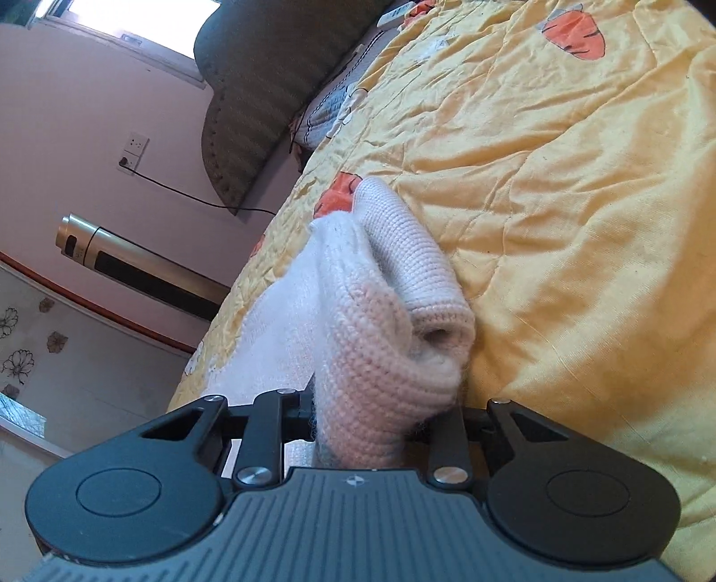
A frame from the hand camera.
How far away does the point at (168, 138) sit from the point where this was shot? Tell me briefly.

It's 40.8 inches away.

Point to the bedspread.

(582, 179)

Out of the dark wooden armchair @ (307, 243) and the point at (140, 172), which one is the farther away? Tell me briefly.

The camera can't see the dark wooden armchair from here.

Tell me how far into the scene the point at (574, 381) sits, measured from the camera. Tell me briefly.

Depth: 3.4 inches.

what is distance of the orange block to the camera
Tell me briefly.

I can't find the orange block in this picture.

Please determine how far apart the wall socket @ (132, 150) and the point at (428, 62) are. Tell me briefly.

It comes to 48.2 inches.

